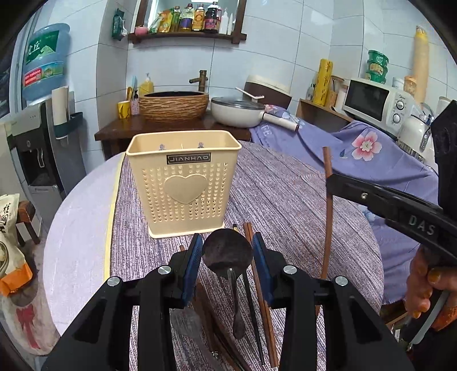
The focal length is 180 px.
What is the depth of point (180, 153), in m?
0.193
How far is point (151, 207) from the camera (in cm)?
23.4
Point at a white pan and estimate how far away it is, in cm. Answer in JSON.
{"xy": [227, 111], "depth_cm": 75.1}
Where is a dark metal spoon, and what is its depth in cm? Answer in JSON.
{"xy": [227, 252], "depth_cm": 11.1}
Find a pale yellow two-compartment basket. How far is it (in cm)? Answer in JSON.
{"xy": [183, 171], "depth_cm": 21.1}
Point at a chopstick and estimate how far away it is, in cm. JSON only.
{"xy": [265, 313], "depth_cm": 18.7}
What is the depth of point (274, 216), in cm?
34.6
